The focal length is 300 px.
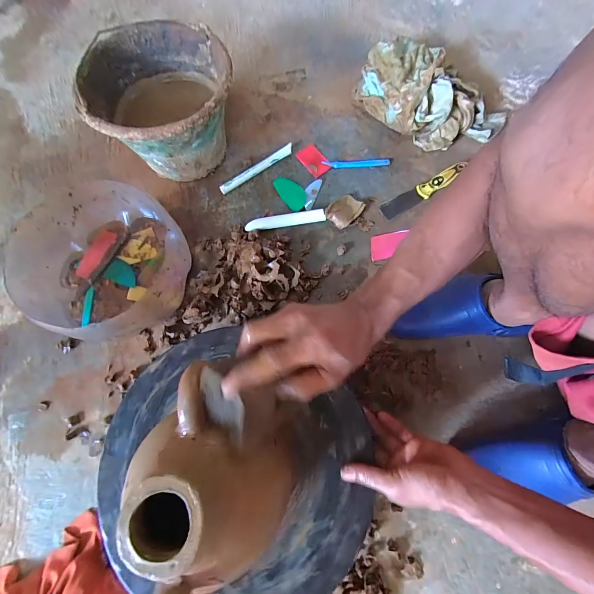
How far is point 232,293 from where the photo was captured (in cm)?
54.0

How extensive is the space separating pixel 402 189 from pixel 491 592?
63.3 centimetres

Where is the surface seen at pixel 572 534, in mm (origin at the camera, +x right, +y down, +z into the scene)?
(243, 210, 269)

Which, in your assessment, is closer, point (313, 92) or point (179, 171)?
point (179, 171)

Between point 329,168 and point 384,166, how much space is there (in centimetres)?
11.1

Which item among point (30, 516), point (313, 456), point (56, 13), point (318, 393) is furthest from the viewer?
point (56, 13)

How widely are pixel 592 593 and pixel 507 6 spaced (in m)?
1.08

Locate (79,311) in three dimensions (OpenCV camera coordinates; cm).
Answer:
(-37.6, 2.5, 52.6)

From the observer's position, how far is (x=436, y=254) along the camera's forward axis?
13.08 inches

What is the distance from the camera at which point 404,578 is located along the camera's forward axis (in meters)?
0.41

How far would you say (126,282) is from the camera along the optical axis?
0.53 meters

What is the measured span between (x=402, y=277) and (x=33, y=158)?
0.81m

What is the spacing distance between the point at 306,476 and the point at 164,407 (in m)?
0.21

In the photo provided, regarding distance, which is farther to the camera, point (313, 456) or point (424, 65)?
point (424, 65)

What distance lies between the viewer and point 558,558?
265 mm

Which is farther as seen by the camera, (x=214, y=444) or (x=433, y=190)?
(x=433, y=190)

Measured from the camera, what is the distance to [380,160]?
2.014 ft

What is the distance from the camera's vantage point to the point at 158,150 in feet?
1.71

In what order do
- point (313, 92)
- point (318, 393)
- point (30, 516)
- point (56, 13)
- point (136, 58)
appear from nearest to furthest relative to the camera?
point (318, 393) < point (30, 516) < point (136, 58) < point (313, 92) < point (56, 13)

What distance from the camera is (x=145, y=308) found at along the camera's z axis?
43.6 centimetres

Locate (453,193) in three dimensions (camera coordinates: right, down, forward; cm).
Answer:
(17.6, -11.6, 34.2)

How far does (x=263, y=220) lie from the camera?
1.871ft

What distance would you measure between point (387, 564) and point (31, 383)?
615 mm
